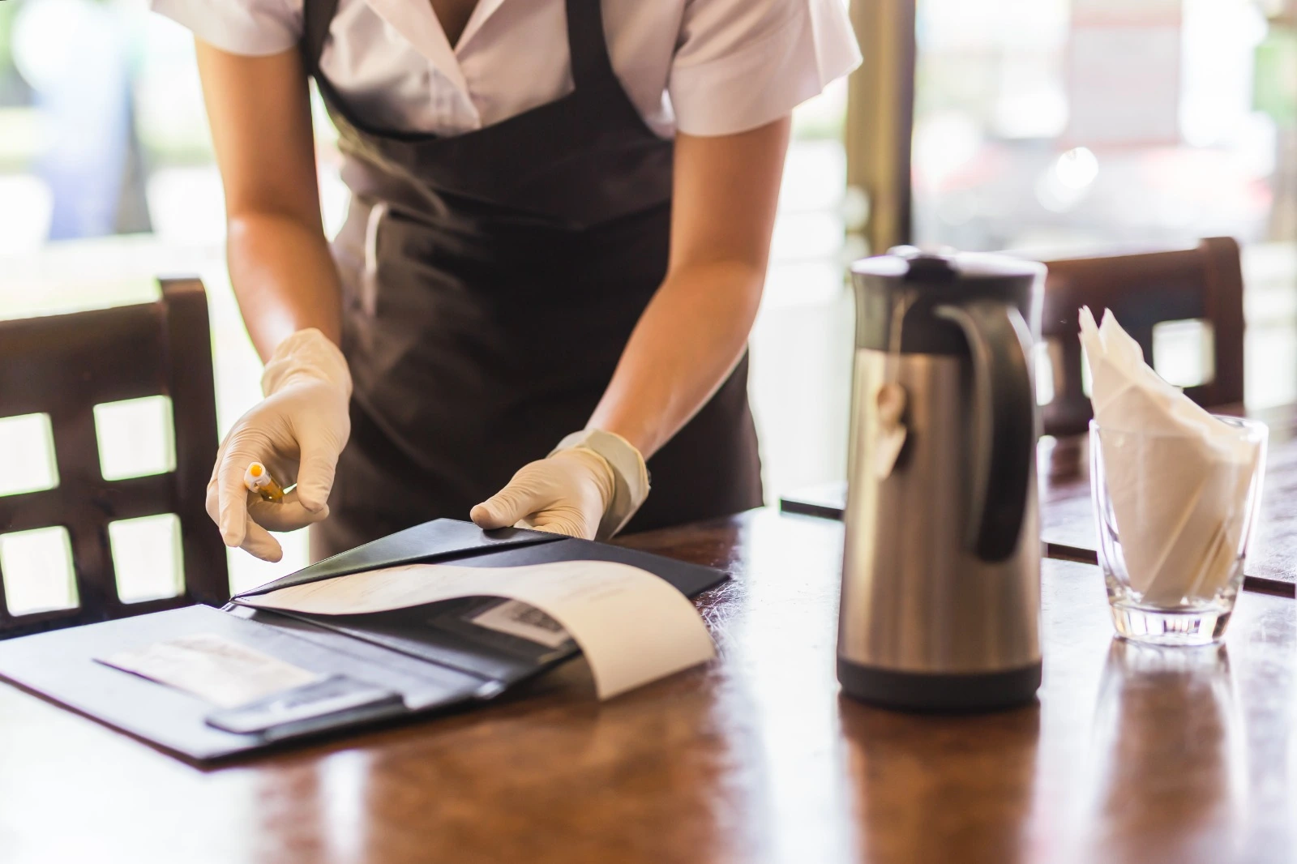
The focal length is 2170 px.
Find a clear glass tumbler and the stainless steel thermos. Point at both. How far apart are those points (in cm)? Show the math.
Clear glass tumbler: at (1175, 526), depth ≈ 116.4 cm
Stainless steel thermos: at (943, 485), depth ≈ 106.4 cm
Offset across the image ≈ 14.0 cm
Depth offset = 116.4 - 106.4 = 10.0 cm
Distance = √(offset across the image² + depth offset²) = √(14.0² + 10.0²) = 17.2 cm
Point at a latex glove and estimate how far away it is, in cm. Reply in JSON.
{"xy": [285, 445], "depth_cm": 147.8}
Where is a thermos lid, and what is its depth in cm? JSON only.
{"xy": [934, 291], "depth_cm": 105.1}
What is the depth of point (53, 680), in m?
1.120
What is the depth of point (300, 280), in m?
1.713
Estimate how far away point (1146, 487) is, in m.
1.164
